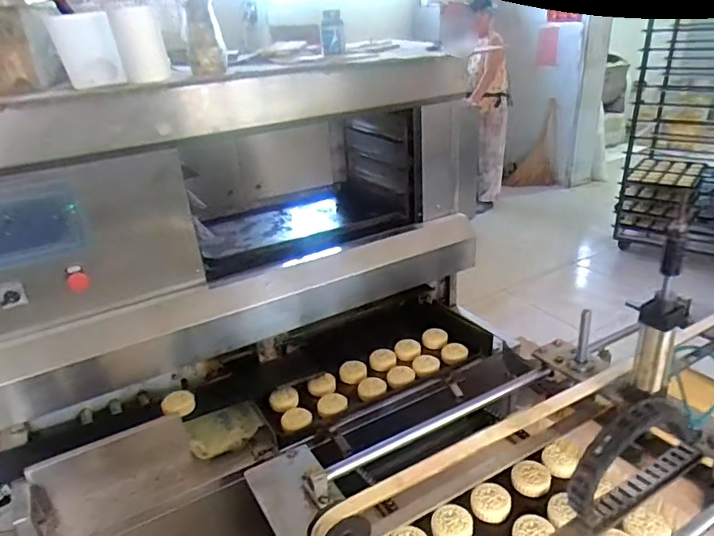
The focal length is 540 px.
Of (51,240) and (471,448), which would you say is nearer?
(471,448)

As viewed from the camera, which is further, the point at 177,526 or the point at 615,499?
the point at 177,526

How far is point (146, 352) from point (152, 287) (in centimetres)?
21.3

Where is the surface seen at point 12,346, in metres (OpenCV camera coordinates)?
(-0.697, 0.160, 1.099)

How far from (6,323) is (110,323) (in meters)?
0.190

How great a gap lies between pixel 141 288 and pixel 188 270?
0.106 meters

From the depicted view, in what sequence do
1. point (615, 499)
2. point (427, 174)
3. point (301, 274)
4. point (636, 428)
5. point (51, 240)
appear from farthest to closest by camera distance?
point (427, 174) > point (301, 274) > point (51, 240) > point (615, 499) > point (636, 428)

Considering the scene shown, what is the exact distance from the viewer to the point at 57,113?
3.900ft

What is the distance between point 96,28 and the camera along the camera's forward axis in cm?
111.5

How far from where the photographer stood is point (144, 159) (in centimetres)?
111.4

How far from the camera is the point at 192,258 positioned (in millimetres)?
1224

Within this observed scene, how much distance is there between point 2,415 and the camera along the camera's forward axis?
111.2cm

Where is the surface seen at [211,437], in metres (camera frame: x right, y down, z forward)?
(-0.333, 0.388, 1.217)

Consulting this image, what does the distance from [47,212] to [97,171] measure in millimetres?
122

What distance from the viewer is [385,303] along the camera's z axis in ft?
5.301

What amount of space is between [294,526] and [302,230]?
1.036 m

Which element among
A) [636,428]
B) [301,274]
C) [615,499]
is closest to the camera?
[636,428]

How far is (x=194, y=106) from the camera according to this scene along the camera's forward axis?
3.701 ft

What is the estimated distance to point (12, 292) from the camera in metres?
1.083

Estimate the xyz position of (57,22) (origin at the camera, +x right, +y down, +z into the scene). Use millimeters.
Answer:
(-566, -462, 1062)

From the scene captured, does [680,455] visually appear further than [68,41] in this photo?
No

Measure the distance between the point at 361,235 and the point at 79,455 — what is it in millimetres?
911

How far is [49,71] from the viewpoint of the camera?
3.801ft
